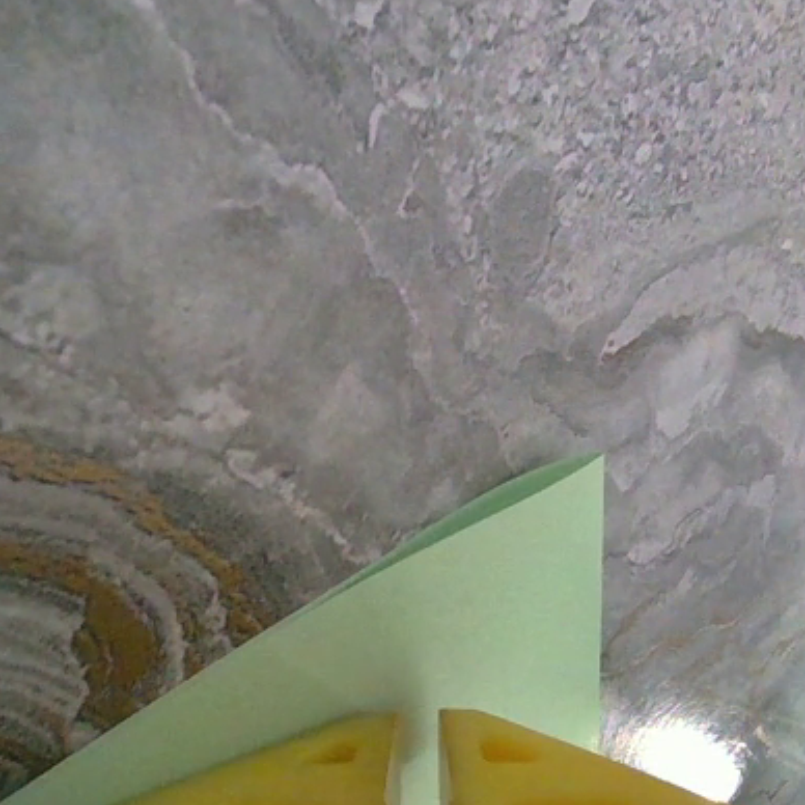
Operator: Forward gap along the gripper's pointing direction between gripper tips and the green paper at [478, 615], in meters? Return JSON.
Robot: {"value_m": 0.011}
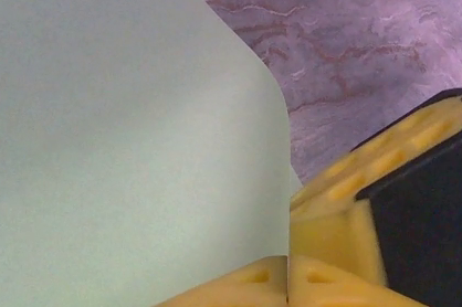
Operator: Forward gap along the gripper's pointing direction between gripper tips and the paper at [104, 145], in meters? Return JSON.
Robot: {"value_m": 0.028}
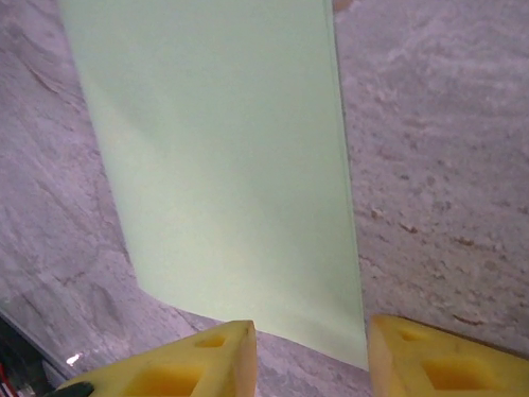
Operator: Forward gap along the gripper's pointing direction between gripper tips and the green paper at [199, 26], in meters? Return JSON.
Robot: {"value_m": 0.037}
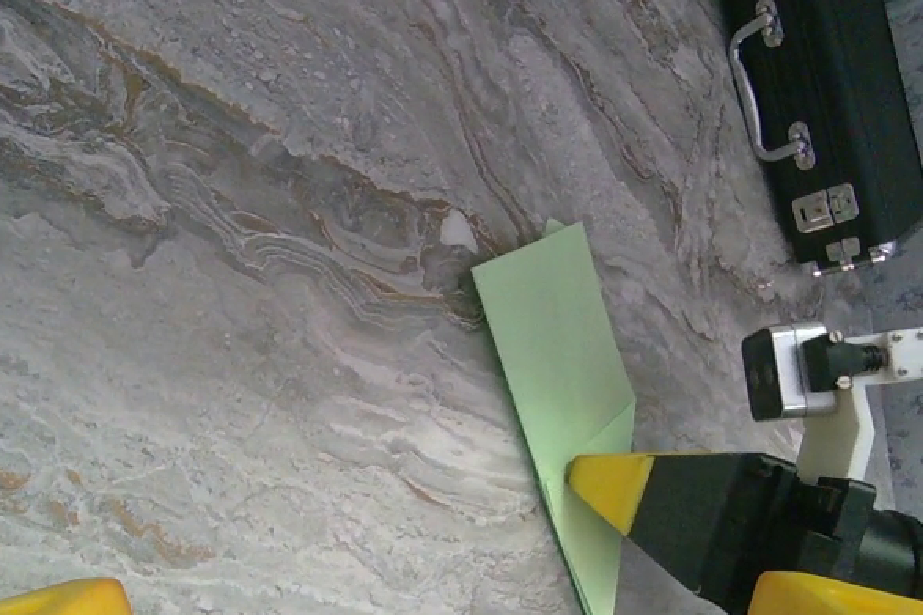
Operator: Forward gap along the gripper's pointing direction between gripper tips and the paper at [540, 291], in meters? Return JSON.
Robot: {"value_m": 0.215}
